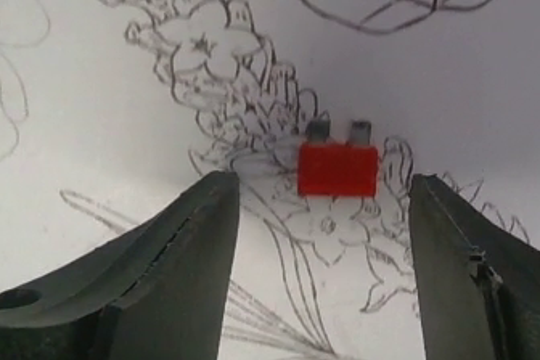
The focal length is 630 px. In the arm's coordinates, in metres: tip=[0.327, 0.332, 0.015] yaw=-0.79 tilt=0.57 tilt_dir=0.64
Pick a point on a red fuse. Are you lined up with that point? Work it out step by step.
Red fuse: pixel (336, 169)
Going straight down, the gripper lands at: (308, 184)
Offset right in the picture ≈ 0.008 m
Offset up in the picture ≈ 0.004 m
Picture right, in the arm's axes = (cos(yaw), sin(yaw)) = (cos(-0.79), sin(-0.79)) = (0.704, -0.710)
Picture up, in the arm's axes = (-sin(yaw), cos(yaw)) = (0.710, 0.704)
Move = offset right × picture right + offset up × picture up = 0.008 × (0.704, -0.710) + 0.004 × (0.710, 0.704) = (0.008, -0.003) m
New position = tip + move = (0.327, 0.332) + (0.008, -0.003) = (0.335, 0.329) m
Length of the move = √(0.008² + (-0.003)²) = 0.009 m
Lined up (within 0.02 m)? 0.009 < 0.02, so yes
